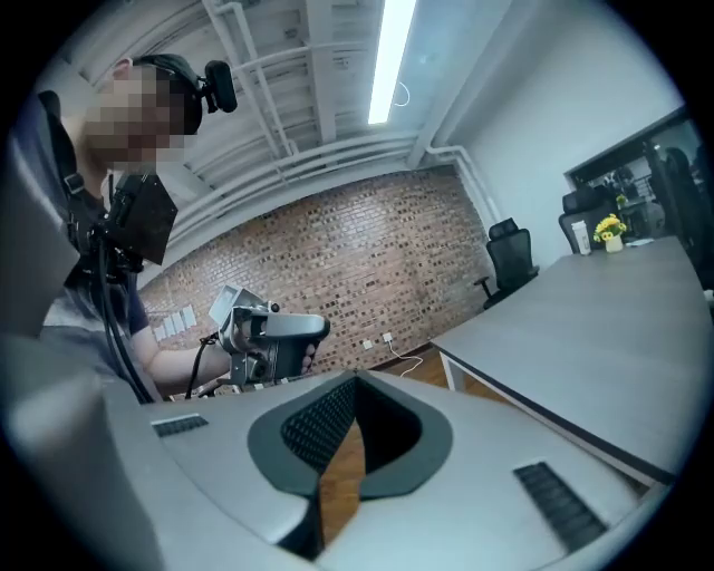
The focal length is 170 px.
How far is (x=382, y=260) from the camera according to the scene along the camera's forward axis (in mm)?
1964

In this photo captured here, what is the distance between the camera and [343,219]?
1968 mm

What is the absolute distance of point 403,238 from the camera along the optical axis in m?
2.000

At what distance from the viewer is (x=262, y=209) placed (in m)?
1.890

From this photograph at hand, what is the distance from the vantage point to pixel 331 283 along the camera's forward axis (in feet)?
6.258

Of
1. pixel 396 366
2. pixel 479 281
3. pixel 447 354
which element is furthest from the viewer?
pixel 396 366

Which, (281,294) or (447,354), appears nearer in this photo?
(447,354)

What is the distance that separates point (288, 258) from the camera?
1.895 metres

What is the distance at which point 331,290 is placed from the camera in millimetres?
1902

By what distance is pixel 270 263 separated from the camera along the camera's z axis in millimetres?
1876

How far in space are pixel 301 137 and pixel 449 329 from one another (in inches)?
117.93

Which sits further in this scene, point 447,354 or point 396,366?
point 396,366

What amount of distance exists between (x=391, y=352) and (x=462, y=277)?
1.359 meters

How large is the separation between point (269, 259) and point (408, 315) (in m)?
1.797

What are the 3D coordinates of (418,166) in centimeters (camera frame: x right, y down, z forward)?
(92.4, -169.2, 206.5)

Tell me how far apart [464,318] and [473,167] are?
196.4 cm

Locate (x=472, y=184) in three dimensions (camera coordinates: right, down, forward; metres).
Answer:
(1.529, -1.291, 1.744)
